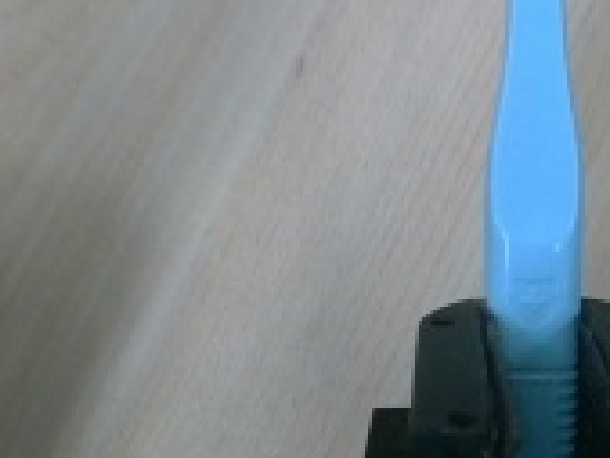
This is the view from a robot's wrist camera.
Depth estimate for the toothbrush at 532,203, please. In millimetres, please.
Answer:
89 mm
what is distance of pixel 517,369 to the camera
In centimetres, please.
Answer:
9.1 cm
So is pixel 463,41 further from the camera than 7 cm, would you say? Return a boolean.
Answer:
True
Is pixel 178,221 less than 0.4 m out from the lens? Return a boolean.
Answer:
True
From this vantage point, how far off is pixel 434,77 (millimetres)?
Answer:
160 mm
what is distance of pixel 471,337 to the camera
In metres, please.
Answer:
0.090 m
